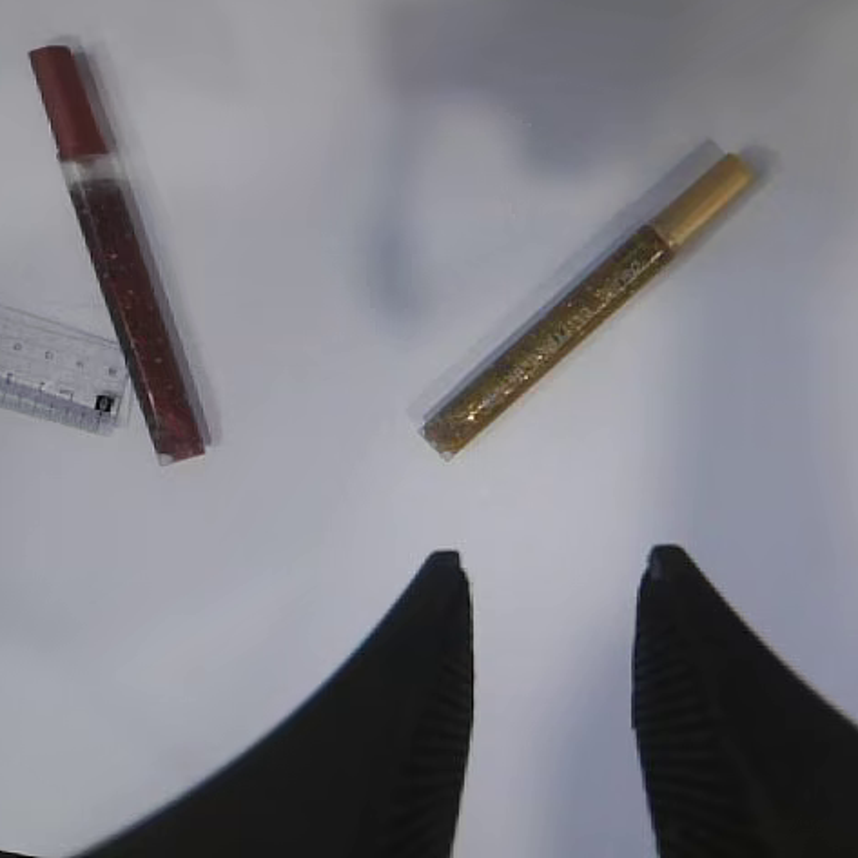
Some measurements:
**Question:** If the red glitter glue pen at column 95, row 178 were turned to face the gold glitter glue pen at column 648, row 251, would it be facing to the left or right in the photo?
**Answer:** right

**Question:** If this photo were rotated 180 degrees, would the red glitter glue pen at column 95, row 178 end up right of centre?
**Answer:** yes

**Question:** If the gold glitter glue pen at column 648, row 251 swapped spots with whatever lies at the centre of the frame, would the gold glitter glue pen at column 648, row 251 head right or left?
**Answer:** left

